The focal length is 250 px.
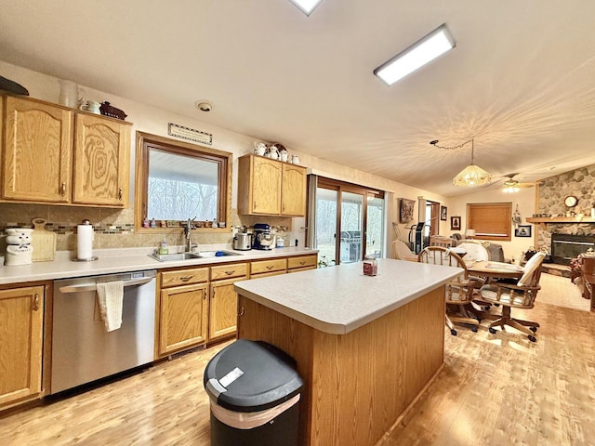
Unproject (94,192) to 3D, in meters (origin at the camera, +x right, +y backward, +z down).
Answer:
(-1.61, -2.00, -0.24)

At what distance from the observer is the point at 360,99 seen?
8.05 ft

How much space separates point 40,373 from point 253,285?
150 cm

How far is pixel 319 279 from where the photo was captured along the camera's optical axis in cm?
160

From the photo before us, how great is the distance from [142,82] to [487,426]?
11.3 feet

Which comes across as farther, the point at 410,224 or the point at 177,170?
the point at 410,224

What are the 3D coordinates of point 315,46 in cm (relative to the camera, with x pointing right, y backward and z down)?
(13, -176, -123)

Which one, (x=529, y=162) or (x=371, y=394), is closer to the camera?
(x=371, y=394)

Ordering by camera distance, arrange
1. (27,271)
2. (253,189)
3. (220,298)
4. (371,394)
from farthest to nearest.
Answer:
(253,189) → (220,298) → (27,271) → (371,394)

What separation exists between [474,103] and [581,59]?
0.73 m

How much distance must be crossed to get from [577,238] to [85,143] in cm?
975

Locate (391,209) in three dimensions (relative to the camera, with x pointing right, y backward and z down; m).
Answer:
(2.07, -5.54, -0.30)

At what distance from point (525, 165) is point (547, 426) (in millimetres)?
5782

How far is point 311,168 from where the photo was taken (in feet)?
12.4

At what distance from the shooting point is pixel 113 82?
205 cm

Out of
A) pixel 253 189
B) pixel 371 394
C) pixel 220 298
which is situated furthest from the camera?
pixel 253 189

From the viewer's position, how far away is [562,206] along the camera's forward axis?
6793 mm

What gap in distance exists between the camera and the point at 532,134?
3.55m

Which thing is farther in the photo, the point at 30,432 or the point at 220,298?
the point at 220,298

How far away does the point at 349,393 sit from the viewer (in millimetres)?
1158

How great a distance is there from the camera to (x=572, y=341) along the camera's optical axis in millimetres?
2676

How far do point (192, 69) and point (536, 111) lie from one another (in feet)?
11.9

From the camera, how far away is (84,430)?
1.43m
